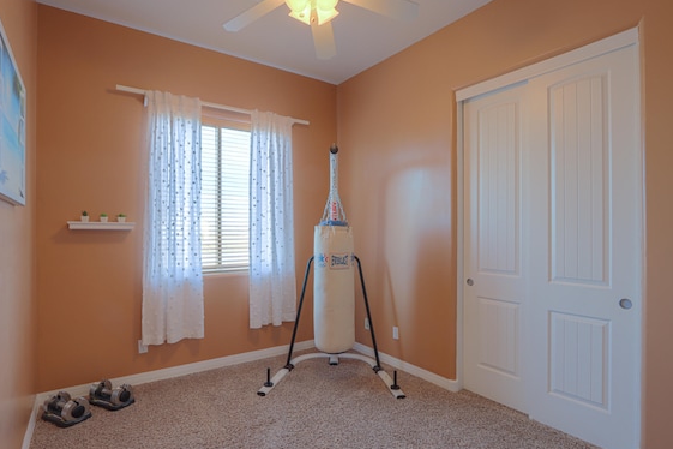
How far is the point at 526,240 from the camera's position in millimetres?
2682

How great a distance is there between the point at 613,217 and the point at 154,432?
3.01 meters

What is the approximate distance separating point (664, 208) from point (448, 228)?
1376 millimetres

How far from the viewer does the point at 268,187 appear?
3.74 meters

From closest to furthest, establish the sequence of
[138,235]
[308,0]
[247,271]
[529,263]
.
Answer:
[308,0] < [529,263] < [138,235] < [247,271]

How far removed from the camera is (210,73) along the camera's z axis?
3516 millimetres

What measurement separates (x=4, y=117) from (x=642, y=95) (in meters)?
2.93

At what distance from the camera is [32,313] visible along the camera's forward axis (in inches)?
101

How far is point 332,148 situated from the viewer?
11.2 feet

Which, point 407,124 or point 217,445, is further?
point 407,124

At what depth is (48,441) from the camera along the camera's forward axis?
229 cm

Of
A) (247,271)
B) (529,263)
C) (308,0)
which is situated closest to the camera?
(308,0)

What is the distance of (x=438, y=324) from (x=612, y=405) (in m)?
1.25

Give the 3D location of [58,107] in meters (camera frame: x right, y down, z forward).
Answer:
(-2.00, -0.84, 2.84)

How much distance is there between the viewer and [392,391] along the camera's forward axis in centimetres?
299

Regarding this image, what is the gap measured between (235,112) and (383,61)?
147 centimetres

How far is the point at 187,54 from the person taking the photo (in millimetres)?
3403

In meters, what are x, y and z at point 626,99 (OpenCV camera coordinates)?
(1.59, -0.69, 2.19)

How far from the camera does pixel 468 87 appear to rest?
3027mm

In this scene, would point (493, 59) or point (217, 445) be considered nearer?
point (217, 445)

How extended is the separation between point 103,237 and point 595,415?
11.6 feet

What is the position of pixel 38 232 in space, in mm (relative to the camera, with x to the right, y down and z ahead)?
(-2092, 56, 2751)

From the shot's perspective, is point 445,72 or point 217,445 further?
point 445,72
